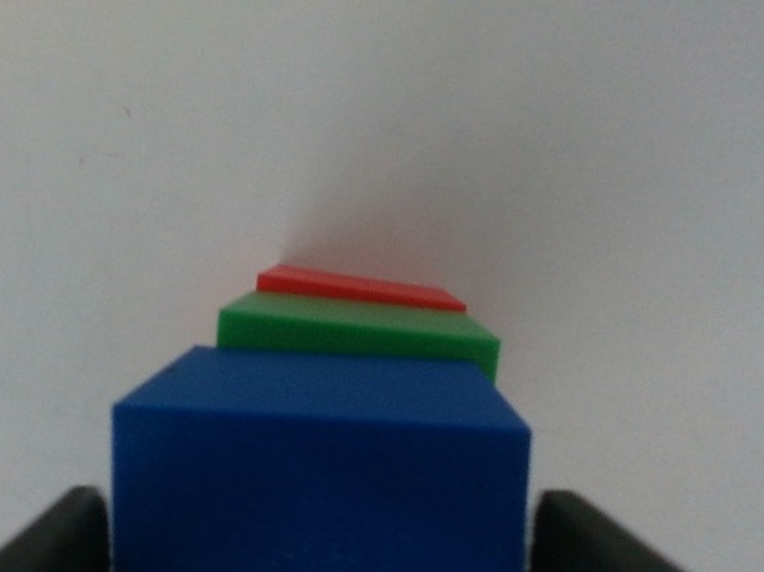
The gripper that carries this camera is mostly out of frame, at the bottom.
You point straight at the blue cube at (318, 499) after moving 0 mm right and 15 mm up.
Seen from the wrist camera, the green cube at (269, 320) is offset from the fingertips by 6 mm left.
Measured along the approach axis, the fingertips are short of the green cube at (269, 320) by 50 mm.
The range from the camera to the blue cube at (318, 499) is 105 mm.
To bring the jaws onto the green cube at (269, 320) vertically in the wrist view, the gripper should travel 18 mm up.
